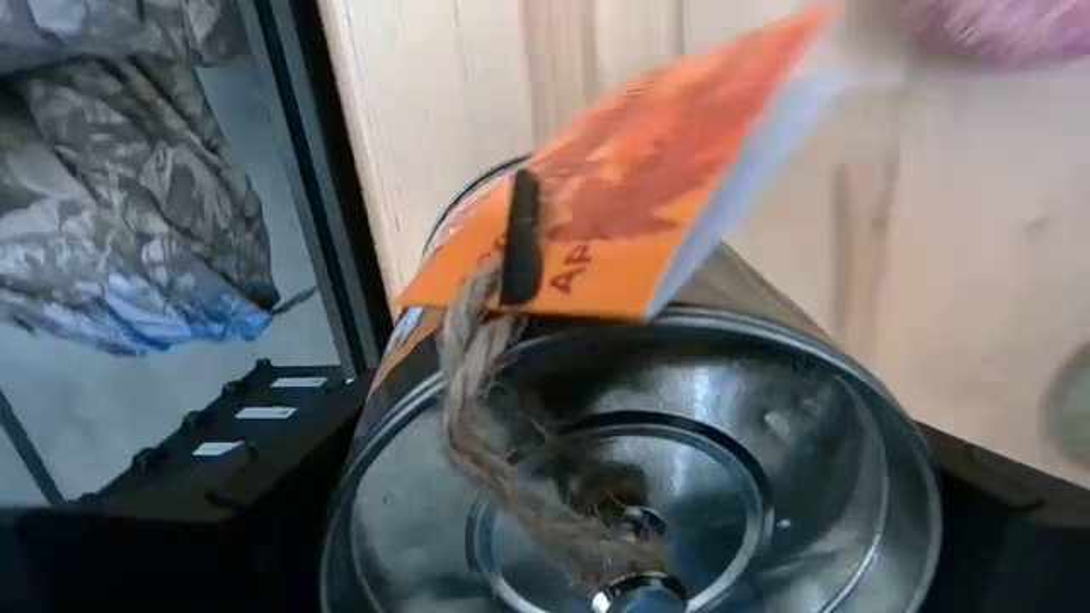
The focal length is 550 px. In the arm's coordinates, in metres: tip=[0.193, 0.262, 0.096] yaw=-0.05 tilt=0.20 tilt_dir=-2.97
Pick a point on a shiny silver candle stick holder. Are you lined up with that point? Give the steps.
Shiny silver candle stick holder: at (634, 469)
Going straight down, the gripper lands at: (595, 398)
Offset right in the picture ≈ 0.009 m
Offset up in the picture ≈ 0.009 m (as if seen from straight overhead; perspective puts the point's pixel below the landing spot)
Picture right, in the arm's axes = (cos(yaw), sin(yaw)) = (cos(-0.05), sin(-0.05)) = (0.999, -0.050)
Picture up, in the arm's axes = (-sin(yaw), cos(yaw)) = (0.050, 0.999)
Move = offset right × picture right + offset up × picture up = 0.009 × (0.999, -0.050) + 0.009 × (0.050, 0.999) = (0.009, 0.009) m
New position = tip + move = (0.193, 0.262) + (0.009, 0.009) = (0.202, 0.271) m
Length of the move = √(0.009² + 0.009²) = 0.013 m
Lined up (within 0.02 m)? 0.013 < 0.02, so yes
